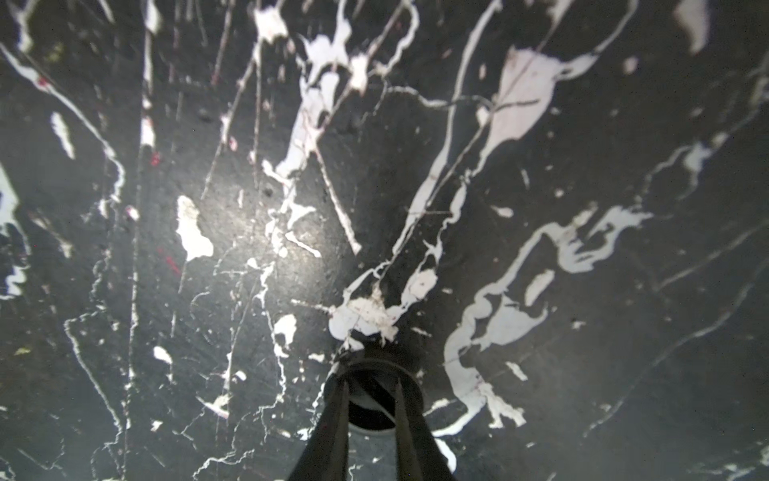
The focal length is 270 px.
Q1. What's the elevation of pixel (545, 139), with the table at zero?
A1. Its height is 0 mm.

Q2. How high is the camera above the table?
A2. It's 75 mm up.

